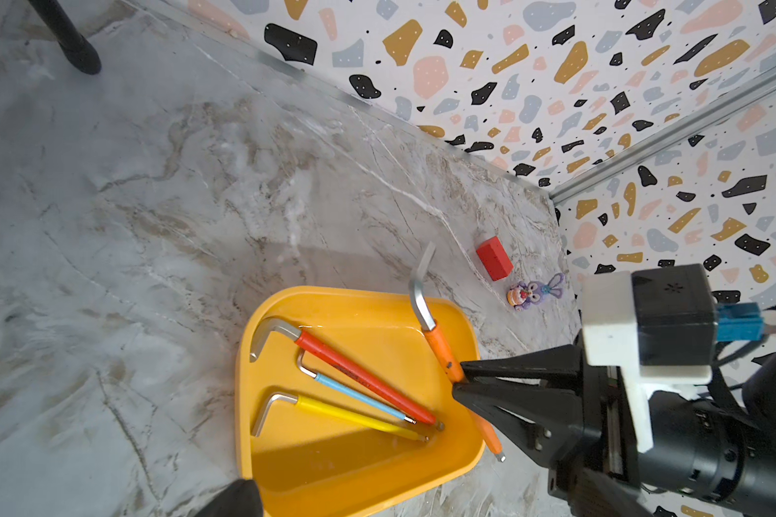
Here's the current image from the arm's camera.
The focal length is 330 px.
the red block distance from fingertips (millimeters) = 447
